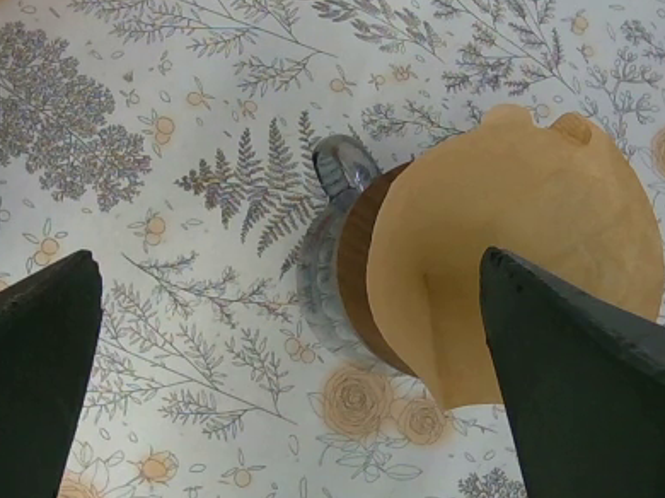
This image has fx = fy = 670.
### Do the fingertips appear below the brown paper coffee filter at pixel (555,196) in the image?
yes

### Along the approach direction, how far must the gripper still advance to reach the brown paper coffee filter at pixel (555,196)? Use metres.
0.06

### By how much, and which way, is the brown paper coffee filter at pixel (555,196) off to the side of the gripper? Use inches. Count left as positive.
-4

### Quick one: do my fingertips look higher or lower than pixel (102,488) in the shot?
higher

